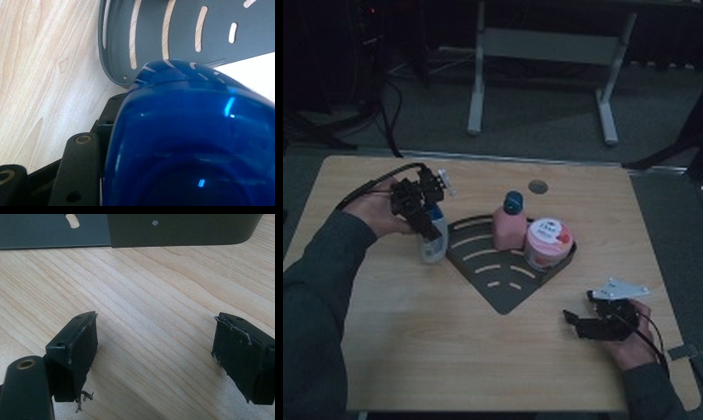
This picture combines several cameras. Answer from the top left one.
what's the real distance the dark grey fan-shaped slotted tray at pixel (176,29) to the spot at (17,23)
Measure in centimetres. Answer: about 20 centimetres
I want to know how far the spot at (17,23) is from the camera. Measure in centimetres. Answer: about 25 centimetres
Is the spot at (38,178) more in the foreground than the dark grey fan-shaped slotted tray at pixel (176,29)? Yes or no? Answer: yes
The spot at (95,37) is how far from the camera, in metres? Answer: about 0.24 metres
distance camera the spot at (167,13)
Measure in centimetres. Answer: about 23 centimetres
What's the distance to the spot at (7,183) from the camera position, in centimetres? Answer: about 6 centimetres
